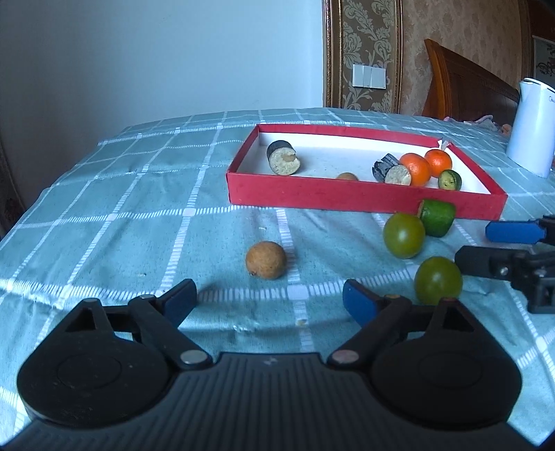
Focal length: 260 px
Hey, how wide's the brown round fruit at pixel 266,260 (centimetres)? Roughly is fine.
Around 3cm across.
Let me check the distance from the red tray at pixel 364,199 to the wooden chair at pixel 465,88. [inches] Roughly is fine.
Somewhere around 58in.
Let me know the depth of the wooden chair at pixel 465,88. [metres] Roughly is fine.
Close to 1.01m.
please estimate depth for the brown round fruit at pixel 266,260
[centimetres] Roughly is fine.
Around 16cm.
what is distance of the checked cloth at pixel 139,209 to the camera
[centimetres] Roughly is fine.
Somewhere near 25cm.
